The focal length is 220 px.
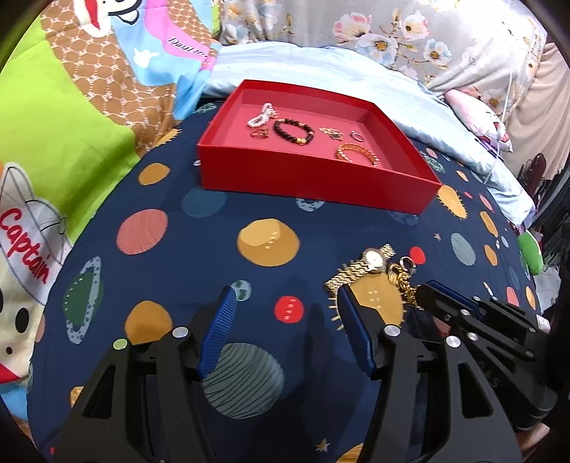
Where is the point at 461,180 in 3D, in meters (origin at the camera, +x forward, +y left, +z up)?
(0.330, -0.359, 0.105)

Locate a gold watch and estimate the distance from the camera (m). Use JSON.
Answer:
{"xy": [372, 258], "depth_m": 0.171}

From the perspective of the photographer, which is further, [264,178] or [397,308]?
[264,178]

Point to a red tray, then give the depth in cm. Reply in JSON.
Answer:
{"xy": [303, 182], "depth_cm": 18.9}

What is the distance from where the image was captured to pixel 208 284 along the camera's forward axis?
5.52 inches

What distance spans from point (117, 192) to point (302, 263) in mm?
200

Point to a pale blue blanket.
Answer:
[321, 68]

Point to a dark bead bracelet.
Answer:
[294,130]

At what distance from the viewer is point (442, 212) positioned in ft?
0.781

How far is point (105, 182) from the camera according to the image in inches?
6.83

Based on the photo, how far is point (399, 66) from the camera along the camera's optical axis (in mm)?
797

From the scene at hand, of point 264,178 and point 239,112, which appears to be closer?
point 264,178

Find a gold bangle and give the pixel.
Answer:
(356, 153)

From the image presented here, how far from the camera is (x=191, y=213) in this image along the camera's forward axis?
17.5cm

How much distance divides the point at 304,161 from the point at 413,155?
0.165 meters

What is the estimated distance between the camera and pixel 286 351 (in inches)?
4.78

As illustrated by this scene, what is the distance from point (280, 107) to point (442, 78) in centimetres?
113.1

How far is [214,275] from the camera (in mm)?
145

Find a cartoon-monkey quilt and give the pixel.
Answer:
(71,125)

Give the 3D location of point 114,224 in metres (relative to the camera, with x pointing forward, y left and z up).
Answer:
(0.153, 0.154, 0.006)

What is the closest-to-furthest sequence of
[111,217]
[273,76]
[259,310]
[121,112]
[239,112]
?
[259,310] → [111,217] → [121,112] → [239,112] → [273,76]

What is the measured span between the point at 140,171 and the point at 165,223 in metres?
0.095

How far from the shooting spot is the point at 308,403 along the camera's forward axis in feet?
0.333
